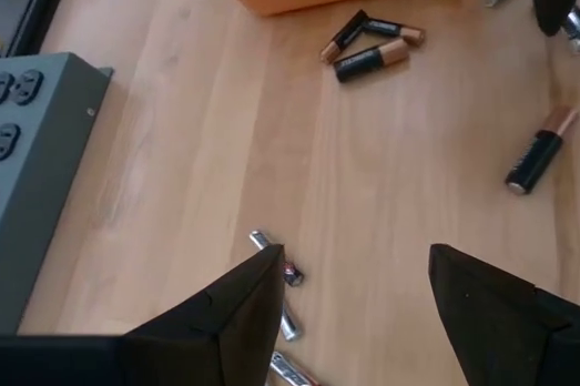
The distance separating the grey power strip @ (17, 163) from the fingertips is 30.7 centimetres.
